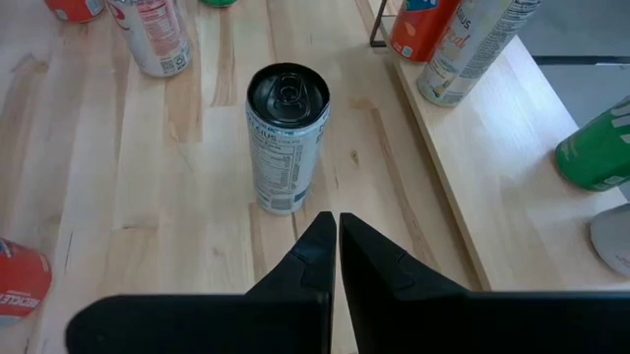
Teleop here, how wide is the dark-topped can at column 286, row 139 so I can set the jaws? Answer: 0.051 meters
depth of the dark-topped can at column 286, row 139 Answer: 0.207 meters
